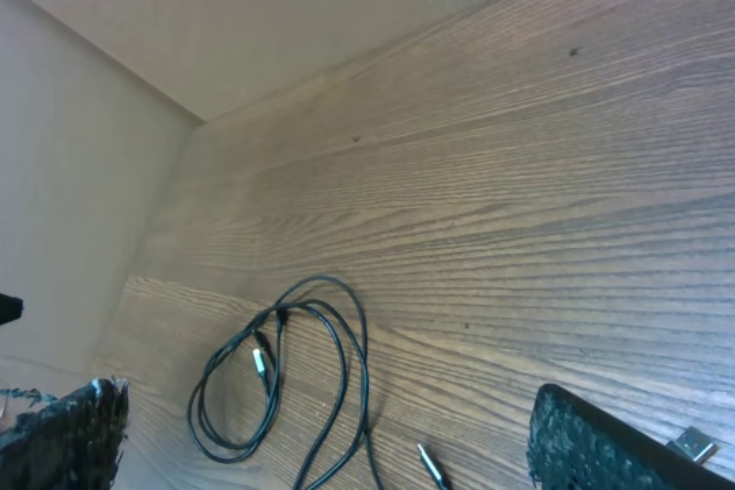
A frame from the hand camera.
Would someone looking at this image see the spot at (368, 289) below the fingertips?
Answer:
No.
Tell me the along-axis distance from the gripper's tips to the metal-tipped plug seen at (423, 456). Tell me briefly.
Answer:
Close to 15.7 cm.
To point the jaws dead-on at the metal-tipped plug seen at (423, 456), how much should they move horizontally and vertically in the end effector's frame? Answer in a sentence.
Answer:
The offset is 6.5 cm right and 20.6 cm down.
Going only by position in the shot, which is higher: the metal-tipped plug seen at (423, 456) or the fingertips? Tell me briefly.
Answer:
In the shot, the fingertips appear higher than the metal-tipped plug seen at (423, 456).
